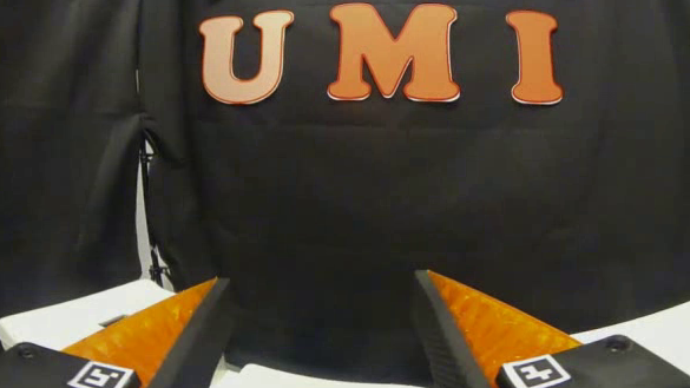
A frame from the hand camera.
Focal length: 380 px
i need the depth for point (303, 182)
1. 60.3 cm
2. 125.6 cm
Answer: 2. 125.6 cm
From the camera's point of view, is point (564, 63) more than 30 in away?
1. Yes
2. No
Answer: 1. Yes
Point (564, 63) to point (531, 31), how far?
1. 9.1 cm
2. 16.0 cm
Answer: 2. 16.0 cm
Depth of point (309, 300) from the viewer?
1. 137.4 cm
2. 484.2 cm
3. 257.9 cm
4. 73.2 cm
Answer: 1. 137.4 cm
